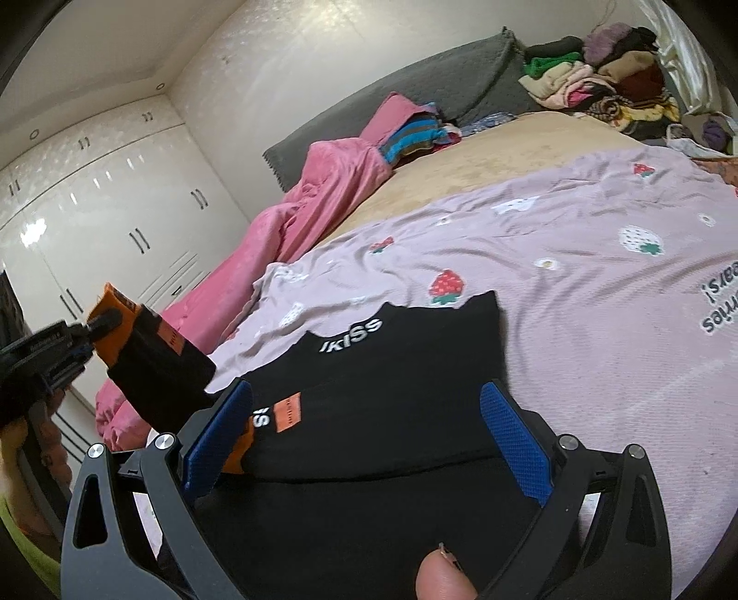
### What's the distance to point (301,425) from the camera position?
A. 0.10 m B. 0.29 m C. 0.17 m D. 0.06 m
B

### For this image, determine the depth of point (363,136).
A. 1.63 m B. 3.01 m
A

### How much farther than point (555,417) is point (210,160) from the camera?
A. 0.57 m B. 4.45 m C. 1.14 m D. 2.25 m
D

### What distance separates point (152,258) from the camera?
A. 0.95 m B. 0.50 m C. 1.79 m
C

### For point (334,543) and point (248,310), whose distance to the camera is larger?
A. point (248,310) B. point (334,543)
A

